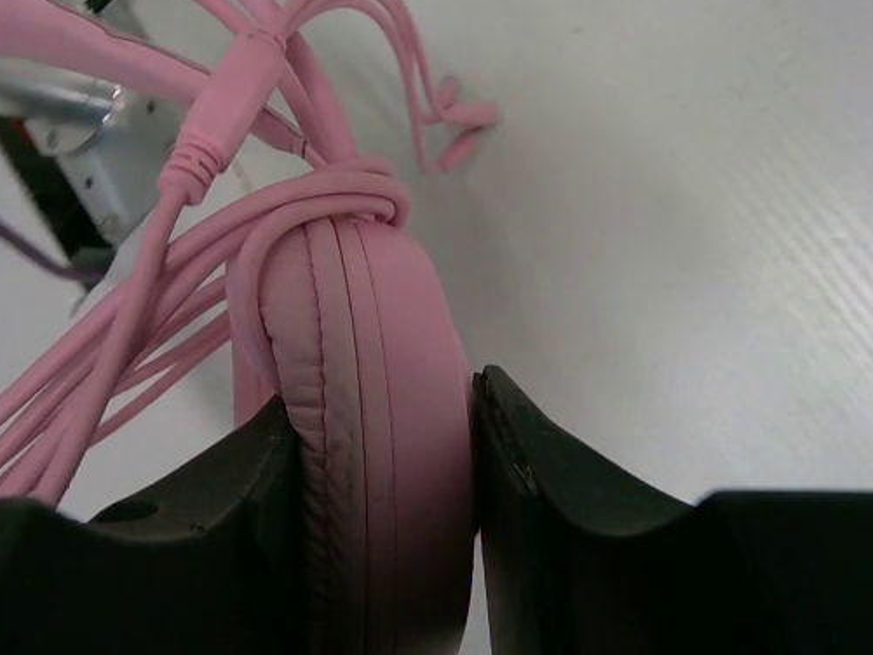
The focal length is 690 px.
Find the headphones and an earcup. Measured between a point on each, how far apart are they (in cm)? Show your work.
Headphones: at (337, 324), depth: about 10.8 cm
Earcup: at (372, 364), depth: about 10.7 cm
Difference across the image: about 0.8 cm
Depth difference = 10.8 - 10.7 = 0.1 cm
Total distance = sqrt(difference across the image^2 + depth difference^2) = sqrt(0.8^2 + 0.1^2) = 0.8 cm
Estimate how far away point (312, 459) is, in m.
0.103
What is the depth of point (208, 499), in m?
0.077
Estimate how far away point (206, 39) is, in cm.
34.9
